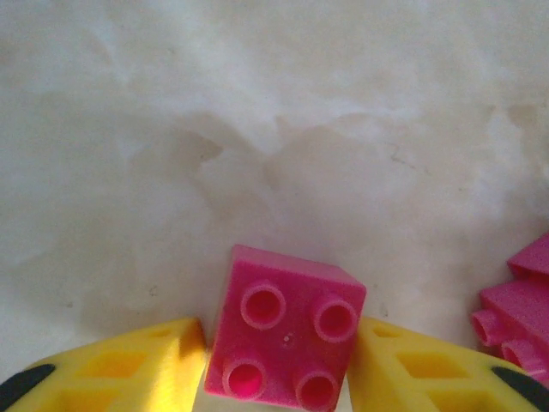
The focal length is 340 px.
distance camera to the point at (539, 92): 10.0cm.
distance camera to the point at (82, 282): 8.8cm.
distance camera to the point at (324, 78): 9.2cm.
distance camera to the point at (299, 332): 7.6cm.
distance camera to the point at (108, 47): 8.5cm.
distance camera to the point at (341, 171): 9.4cm.
